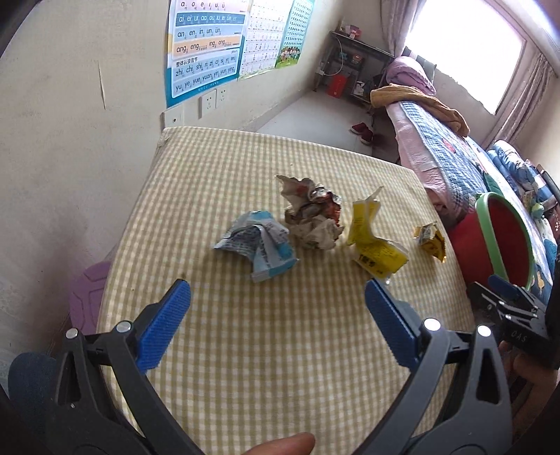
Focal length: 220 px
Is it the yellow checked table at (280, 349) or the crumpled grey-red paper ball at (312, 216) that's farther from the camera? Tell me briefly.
The crumpled grey-red paper ball, by depth.
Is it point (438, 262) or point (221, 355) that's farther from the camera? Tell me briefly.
Point (438, 262), by depth.
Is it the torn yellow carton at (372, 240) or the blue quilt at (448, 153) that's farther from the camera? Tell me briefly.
The blue quilt, by depth.
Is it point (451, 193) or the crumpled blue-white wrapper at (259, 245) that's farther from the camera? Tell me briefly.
Point (451, 193), by depth.
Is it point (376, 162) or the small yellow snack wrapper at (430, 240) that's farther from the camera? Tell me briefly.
Point (376, 162), by depth.
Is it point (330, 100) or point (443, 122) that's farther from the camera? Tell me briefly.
Point (330, 100), by depth.
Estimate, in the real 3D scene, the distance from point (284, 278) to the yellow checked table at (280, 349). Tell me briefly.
About 7.6 centimeters, straight-line.
